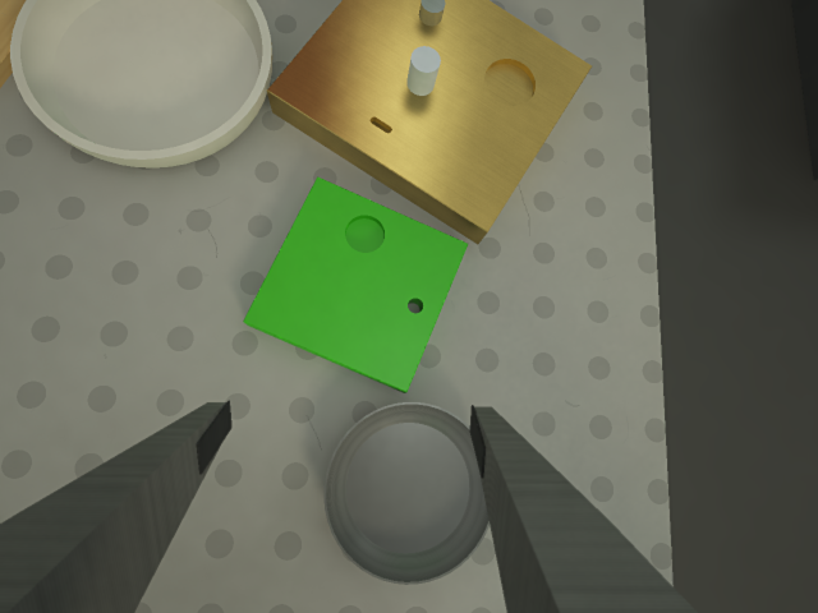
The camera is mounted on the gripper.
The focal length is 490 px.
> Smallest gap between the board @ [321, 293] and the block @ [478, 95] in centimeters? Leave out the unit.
0.8
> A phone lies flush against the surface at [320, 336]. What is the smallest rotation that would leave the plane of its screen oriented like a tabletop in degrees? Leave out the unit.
0
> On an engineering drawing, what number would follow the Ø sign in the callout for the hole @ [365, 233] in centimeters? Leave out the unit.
2.2
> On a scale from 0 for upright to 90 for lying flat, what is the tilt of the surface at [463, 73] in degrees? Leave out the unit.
90
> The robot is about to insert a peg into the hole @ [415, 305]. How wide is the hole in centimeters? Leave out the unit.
0.9
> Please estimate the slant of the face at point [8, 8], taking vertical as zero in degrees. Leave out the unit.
90
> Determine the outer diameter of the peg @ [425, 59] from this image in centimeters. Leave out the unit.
1.6
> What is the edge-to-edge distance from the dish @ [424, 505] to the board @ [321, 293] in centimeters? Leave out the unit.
0.5
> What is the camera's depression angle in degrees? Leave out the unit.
77
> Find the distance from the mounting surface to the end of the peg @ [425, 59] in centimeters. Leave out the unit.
2.0
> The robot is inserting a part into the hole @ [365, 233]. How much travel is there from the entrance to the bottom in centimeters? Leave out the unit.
0.5
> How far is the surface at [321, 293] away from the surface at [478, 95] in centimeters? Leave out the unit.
15.0
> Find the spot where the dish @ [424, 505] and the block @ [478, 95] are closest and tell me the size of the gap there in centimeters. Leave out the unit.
9.9
